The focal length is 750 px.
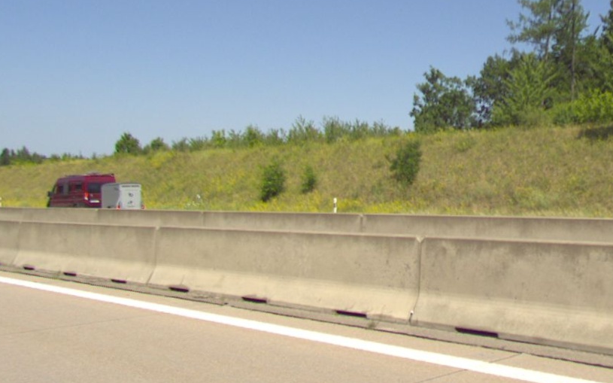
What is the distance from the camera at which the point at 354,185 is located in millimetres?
49227

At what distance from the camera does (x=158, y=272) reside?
13.1 metres

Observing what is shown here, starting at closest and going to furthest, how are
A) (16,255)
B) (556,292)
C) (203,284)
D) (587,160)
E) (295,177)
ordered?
1. (556,292)
2. (203,284)
3. (16,255)
4. (587,160)
5. (295,177)

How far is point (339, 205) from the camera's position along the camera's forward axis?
47.3 m

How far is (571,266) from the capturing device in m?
7.01

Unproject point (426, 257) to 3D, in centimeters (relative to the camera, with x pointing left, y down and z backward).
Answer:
(-140, 75, -856)

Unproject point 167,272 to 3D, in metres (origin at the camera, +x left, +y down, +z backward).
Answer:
(2.20, 1.29, -12.83)

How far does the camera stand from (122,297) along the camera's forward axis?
12168 millimetres

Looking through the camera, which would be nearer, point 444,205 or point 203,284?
point 203,284

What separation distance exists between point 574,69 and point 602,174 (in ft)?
129

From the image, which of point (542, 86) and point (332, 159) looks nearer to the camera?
point (542, 86)

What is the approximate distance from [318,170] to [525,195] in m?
20.6

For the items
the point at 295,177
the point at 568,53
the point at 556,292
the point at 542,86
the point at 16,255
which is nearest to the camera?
the point at 556,292

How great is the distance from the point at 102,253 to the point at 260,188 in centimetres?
4211

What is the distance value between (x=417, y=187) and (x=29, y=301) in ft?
111

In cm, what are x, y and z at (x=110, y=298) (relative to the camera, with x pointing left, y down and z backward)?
(292, 160, -1228)

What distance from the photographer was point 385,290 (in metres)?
9.01

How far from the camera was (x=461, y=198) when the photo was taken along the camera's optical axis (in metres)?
40.0

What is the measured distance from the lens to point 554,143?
4088cm

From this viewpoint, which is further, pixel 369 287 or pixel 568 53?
pixel 568 53

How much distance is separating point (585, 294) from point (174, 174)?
65.5 meters

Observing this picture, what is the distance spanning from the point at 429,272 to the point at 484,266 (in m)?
0.82

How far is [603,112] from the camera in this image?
138ft
